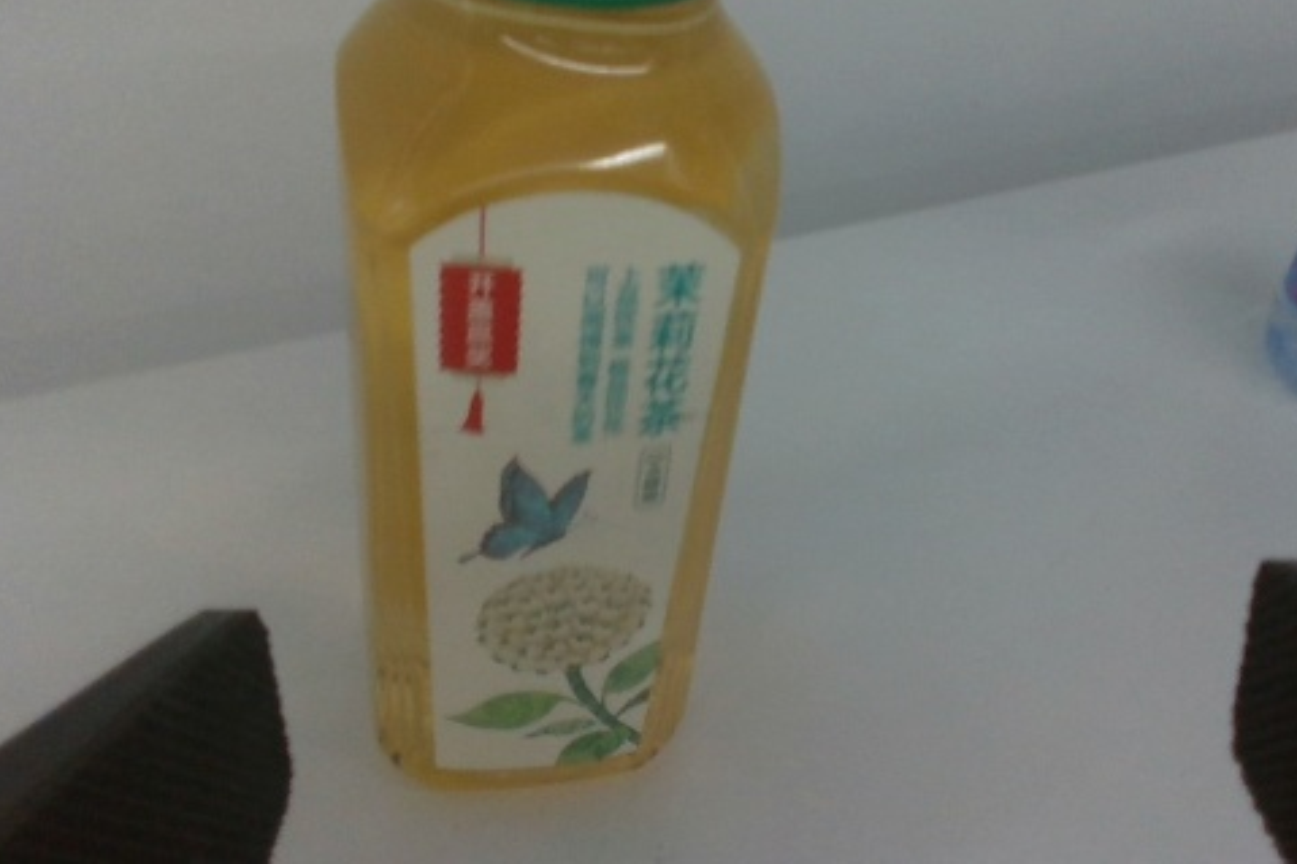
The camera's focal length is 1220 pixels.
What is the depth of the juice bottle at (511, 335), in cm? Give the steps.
Physical size ≈ 5.7 cm
Edge pixels: (359, 345), (754, 321)
Size in the image = √((754 - 359)² + (345 - 321)²) = 396 px
Depth = focal length · physical size / size in the image = 1220 · 5.7 / 396 = 17.6 cm
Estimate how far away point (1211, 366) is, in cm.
39.4
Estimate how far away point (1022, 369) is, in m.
0.38
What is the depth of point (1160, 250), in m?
0.45
